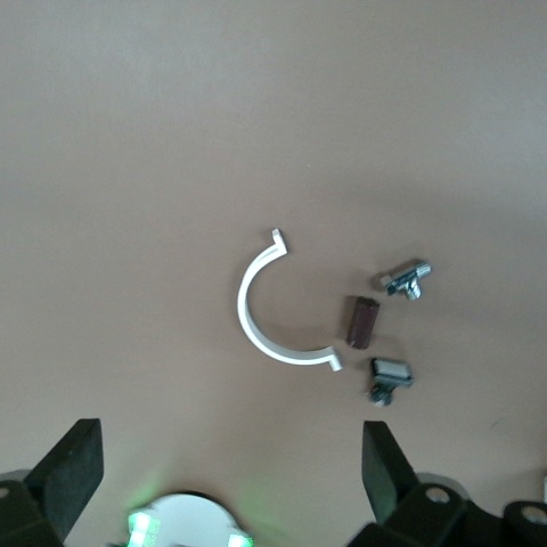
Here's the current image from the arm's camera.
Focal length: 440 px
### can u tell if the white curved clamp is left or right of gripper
Right.

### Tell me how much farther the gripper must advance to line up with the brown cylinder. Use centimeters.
37.5 centimetres.

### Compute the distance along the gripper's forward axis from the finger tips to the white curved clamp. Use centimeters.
40.6 centimetres.

